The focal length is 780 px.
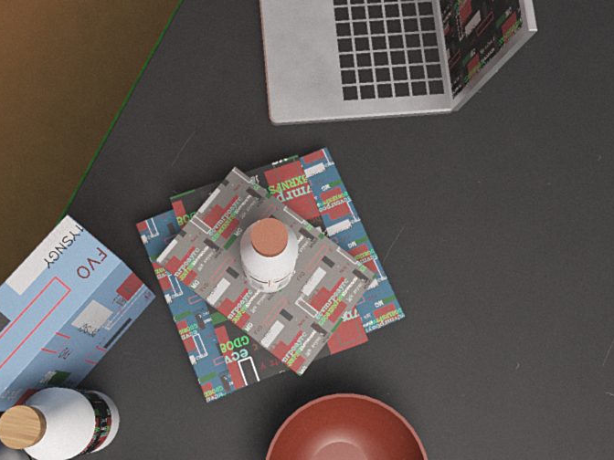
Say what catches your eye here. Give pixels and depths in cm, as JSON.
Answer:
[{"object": "bottle", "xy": [269, 255], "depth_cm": 62.4}, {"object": "book", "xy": [257, 313], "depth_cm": 75.3}, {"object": "box", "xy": [45, 321], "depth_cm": 59.2}]

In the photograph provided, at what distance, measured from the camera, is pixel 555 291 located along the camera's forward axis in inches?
32.69

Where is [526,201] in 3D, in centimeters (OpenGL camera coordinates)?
(23.7, 3.1, -85.1)

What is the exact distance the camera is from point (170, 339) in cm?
79.6

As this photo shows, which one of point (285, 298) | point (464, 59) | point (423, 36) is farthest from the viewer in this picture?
point (423, 36)

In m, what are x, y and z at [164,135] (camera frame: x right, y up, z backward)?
(-0.156, 0.103, -0.844)

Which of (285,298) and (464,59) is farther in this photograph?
(464,59)

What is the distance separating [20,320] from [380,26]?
1.667 feet

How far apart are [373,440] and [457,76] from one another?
0.389 meters

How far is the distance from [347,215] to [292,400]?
196mm

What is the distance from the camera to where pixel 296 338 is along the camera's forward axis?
75.0cm

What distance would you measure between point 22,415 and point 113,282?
12.9 cm

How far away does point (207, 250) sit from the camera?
0.764 m

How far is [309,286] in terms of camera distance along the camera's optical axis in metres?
0.762

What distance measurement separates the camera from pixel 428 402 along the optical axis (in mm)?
797

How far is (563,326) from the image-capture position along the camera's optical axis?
823 mm

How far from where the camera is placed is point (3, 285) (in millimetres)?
596

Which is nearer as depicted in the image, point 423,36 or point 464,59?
point 464,59
